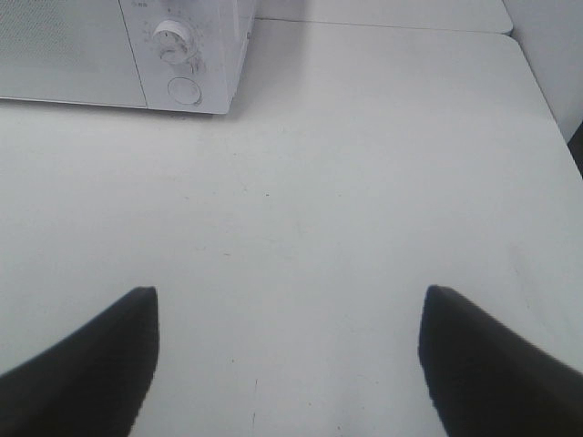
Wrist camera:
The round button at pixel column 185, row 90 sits 49.7 cm from the camera.
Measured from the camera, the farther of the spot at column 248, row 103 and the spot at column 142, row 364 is the spot at column 248, row 103.
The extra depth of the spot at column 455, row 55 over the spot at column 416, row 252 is 21.6 cm.
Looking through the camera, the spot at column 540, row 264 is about 42.3 cm away.
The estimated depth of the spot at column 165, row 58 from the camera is 44.9 cm.
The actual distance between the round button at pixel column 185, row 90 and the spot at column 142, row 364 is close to 43.0 cm.
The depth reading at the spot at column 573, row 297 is 40.2 cm.
